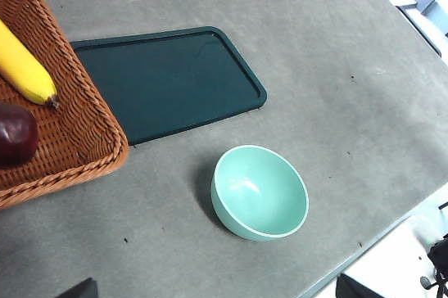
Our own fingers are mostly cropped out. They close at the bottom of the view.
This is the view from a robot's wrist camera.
Does the direction the gripper faces take it within 2 in of the dark tray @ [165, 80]? Write 1 for yes and 0 for no.

0

After going 20 in forward, am I still short of the plum? Write 1 for yes and 0 for no.

0

how far do the fingers have to go forward to get to the dark tray
Use inches. Use a full sentence.

Moving straight along its axis, the tool tip reaches the level of the dark tray after 17.3 in.

How do I reposition the tool tip sideways and up or down so it's aimed at the plum (inches)? Use a full sentence.

You point straight at the plum after moving 7.4 in left and 0.4 in up.

